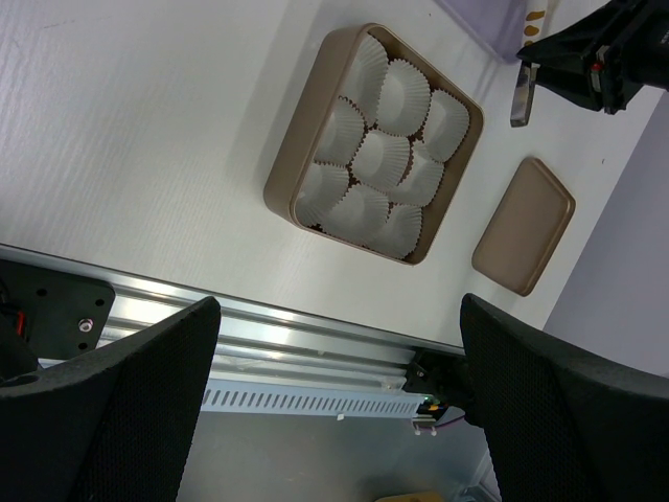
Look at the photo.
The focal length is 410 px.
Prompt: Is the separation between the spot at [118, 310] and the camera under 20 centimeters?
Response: No

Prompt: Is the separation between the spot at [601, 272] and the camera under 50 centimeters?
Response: No

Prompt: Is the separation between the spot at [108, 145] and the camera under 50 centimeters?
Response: Yes

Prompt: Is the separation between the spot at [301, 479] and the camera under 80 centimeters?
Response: Yes

